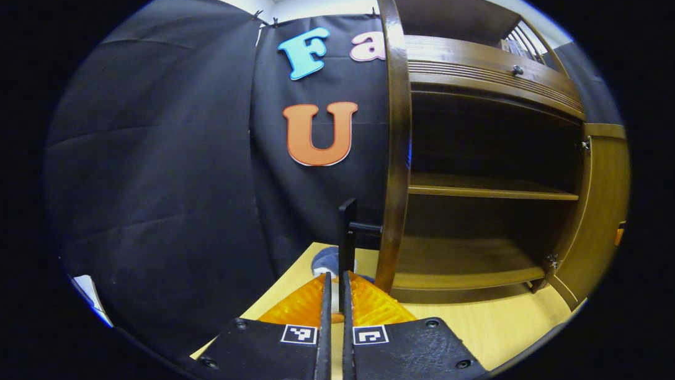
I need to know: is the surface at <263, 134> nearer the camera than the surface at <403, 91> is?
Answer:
No
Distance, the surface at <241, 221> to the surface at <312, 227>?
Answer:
312 mm
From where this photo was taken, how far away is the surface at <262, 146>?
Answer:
771 mm
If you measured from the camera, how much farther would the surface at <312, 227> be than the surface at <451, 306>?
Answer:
522 mm
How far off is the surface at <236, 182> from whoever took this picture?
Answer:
683 mm
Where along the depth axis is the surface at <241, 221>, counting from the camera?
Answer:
706 mm
